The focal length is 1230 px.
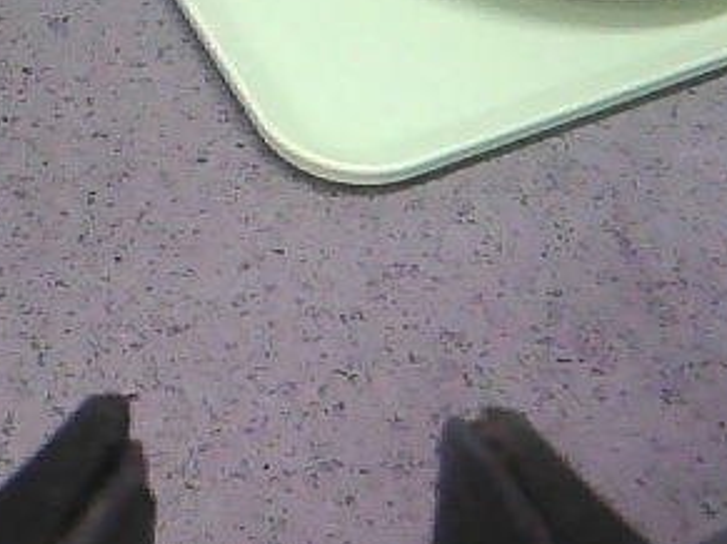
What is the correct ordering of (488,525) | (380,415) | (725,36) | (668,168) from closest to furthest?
(488,525)
(380,415)
(668,168)
(725,36)

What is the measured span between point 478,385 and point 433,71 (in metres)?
0.115

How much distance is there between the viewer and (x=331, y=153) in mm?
369

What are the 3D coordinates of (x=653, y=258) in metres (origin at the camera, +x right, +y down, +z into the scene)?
(0.085, -0.004, 0.366)

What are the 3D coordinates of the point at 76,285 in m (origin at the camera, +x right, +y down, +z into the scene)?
(-0.078, 0.004, 0.334)

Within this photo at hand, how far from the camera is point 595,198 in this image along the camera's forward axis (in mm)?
377

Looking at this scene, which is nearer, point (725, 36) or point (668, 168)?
point (668, 168)

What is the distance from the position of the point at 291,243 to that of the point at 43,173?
7.5 centimetres

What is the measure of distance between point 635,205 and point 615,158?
0.019m

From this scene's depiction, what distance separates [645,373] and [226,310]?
11.6 cm

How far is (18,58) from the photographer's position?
0.379m

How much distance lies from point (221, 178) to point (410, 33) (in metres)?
0.089

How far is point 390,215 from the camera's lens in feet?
1.188

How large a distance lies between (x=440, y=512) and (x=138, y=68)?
285mm

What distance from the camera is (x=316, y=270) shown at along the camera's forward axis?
0.347 meters

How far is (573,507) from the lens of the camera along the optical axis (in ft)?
0.318

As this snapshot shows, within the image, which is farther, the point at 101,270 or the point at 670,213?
the point at 670,213

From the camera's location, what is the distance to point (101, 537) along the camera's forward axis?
3.79 inches

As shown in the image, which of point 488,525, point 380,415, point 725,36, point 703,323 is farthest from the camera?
point 725,36

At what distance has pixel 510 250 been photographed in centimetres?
36.1

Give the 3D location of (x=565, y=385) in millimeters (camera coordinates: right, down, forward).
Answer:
(54, 30, 336)

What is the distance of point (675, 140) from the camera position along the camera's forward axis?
39.6cm

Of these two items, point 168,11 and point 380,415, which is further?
point 168,11
